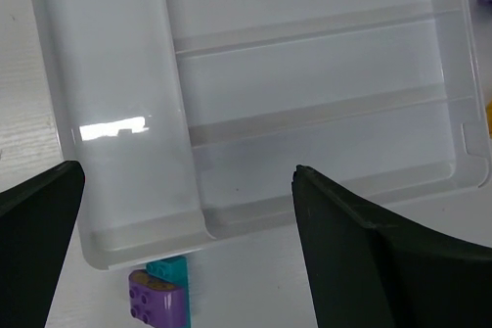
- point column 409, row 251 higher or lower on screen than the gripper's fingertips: lower
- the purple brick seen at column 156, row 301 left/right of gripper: left
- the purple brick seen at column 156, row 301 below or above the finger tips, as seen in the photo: below
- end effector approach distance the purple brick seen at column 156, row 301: 6 millimeters
